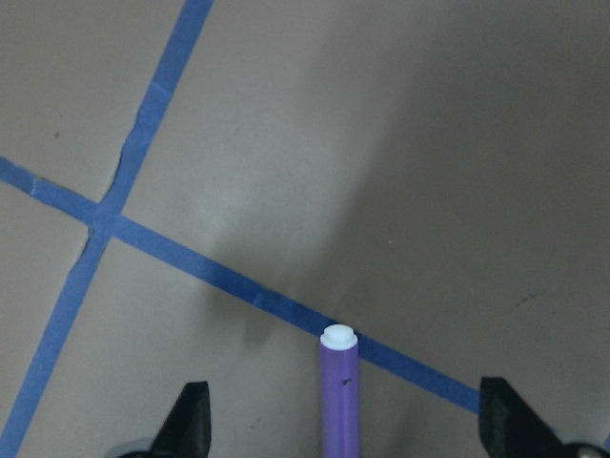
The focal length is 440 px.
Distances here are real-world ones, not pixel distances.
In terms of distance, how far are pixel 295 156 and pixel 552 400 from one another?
15.4 centimetres

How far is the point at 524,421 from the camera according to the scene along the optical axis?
0.117 m

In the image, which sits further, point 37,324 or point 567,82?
point 37,324

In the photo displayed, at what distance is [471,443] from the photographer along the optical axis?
0.645 feet

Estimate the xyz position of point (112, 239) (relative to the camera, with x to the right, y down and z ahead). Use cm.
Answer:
(-8.2, 0.5, 18.5)

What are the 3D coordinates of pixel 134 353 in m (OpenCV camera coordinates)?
(-0.077, 0.055, 0.194)

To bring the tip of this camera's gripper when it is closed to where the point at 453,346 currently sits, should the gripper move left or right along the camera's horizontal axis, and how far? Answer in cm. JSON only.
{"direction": "right", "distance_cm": 5.0}

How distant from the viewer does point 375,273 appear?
0.184 m

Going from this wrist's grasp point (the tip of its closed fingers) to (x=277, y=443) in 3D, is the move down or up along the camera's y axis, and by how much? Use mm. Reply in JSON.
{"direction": "down", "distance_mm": 39}

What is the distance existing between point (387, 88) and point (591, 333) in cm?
13.4

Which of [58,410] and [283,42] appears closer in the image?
[283,42]

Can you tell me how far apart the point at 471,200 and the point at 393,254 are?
0.038m

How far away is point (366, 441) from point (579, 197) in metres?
0.137

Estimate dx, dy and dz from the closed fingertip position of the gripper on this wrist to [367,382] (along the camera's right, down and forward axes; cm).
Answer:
(1.4, 0.9, 3.2)

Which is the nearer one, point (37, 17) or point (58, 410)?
point (37, 17)

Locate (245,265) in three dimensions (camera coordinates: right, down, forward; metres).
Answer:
(-0.027, 0.016, 0.185)

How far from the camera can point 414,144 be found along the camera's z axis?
0.174 m

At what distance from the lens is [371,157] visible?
0.577ft

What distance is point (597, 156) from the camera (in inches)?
6.82

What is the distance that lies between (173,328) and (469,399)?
0.435 ft

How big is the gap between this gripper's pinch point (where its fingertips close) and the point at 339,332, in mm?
28

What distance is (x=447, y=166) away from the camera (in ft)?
0.576

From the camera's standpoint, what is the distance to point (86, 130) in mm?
177

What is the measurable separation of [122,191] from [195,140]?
37mm

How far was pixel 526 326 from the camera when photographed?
0.612 ft
